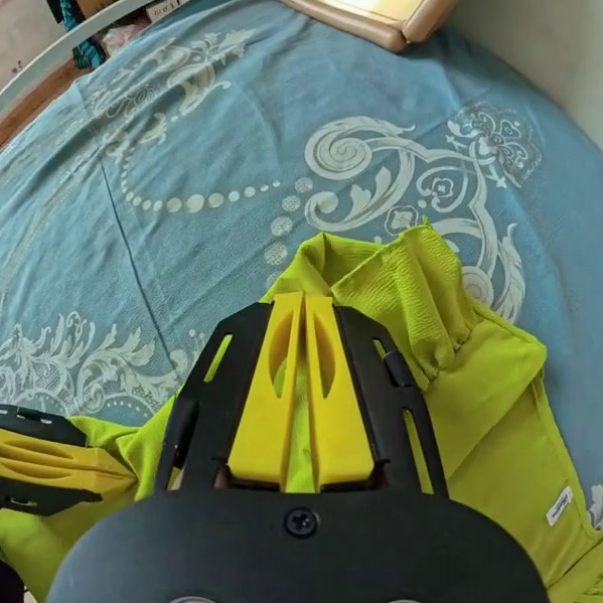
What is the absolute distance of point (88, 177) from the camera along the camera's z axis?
252 mm

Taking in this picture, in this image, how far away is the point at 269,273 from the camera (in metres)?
0.205

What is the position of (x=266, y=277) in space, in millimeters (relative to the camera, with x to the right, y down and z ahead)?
(-26, -18, 204)

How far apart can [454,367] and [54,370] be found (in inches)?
12.94

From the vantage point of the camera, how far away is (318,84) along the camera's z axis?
0.252m

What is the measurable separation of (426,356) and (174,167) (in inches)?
10.49

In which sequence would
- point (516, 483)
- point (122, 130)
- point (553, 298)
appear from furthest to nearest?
point (122, 130) > point (553, 298) > point (516, 483)

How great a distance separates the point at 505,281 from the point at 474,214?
60mm

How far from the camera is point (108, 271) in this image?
21.8cm

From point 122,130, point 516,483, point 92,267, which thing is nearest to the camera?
point 516,483

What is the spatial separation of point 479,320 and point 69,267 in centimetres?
35.7

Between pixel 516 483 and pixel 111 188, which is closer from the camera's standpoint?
pixel 516 483

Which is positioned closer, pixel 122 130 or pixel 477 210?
pixel 477 210

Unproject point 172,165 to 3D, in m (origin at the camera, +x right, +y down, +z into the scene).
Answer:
(-0.125, -0.132, 0.240)

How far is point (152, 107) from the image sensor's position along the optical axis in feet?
0.881

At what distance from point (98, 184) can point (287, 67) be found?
0.251 meters

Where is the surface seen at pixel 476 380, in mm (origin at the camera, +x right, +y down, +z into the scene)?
(109, 48, 152)

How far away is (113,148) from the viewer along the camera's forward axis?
0.847 ft

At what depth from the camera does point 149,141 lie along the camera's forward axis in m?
0.254

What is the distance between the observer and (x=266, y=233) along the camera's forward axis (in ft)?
0.697

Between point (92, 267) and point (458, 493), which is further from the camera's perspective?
point (92, 267)

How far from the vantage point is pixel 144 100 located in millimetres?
276

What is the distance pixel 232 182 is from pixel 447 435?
9.95 inches
